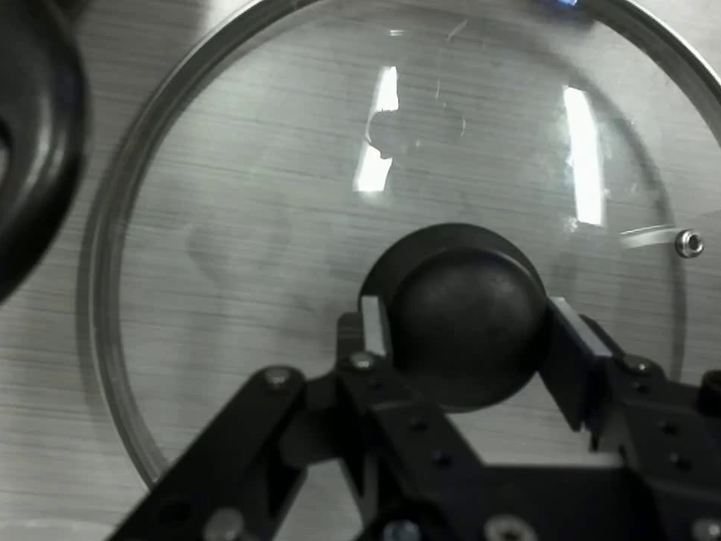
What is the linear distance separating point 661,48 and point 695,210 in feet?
0.209

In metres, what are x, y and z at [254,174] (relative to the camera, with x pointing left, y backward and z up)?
(0.039, -0.204, 0.036)

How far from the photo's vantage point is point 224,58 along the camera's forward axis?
0.656ft

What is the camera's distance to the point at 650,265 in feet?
0.718

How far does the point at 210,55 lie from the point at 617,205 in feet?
0.536

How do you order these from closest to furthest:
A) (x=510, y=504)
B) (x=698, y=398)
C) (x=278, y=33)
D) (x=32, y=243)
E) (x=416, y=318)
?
(x=510, y=504), (x=32, y=243), (x=698, y=398), (x=416, y=318), (x=278, y=33)

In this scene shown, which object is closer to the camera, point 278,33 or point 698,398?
point 698,398

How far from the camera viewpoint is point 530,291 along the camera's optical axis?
0.154m

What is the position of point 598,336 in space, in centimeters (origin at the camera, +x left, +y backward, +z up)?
(-6.2, -14.3, -1.7)

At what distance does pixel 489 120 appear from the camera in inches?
8.29

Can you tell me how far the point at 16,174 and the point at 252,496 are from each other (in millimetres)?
69

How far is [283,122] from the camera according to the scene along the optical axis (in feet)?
0.670

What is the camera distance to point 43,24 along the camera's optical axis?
103mm

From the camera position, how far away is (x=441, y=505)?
0.253ft

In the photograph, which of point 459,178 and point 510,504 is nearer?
point 510,504

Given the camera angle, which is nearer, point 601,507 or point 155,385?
point 601,507

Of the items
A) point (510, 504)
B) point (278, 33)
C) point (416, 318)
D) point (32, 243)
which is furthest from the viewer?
point (278, 33)

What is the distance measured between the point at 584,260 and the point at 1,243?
0.193 metres

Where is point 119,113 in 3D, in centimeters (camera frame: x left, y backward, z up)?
(8.7, -19.9, 5.7)

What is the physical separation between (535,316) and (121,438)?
0.494ft

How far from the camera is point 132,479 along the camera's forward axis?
0.206 metres

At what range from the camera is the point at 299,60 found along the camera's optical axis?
0.668 ft
